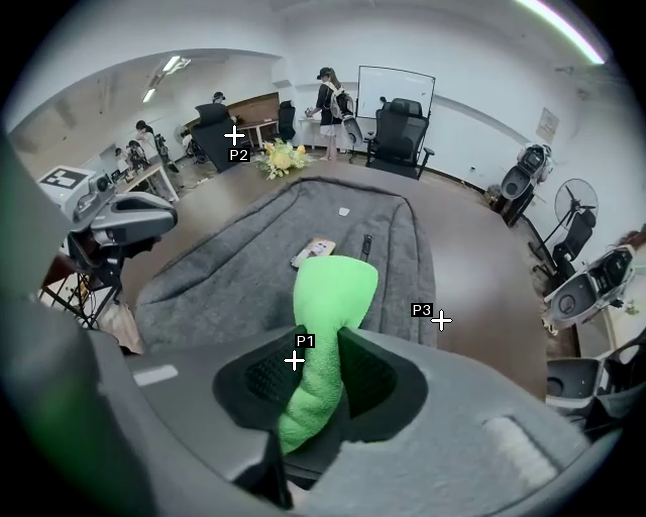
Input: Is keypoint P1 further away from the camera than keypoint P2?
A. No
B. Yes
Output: A
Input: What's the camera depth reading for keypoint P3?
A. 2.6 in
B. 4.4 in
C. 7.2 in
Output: C
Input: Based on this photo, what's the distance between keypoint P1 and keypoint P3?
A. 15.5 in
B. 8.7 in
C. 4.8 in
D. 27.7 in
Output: B
